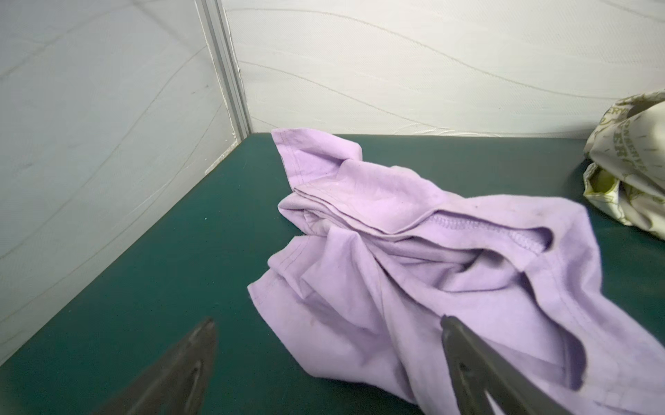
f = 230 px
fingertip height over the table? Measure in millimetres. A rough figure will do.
91 millimetres
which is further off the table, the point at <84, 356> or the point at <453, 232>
the point at <453, 232>
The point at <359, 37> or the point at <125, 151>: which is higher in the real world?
the point at <359, 37>
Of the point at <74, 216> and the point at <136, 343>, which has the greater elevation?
the point at <74, 216>
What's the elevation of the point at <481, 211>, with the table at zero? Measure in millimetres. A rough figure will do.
92 millimetres
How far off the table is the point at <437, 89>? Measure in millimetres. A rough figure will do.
73 millimetres
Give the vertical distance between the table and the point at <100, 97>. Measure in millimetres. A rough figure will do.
136 millimetres
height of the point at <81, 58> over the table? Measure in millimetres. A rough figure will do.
171 millimetres
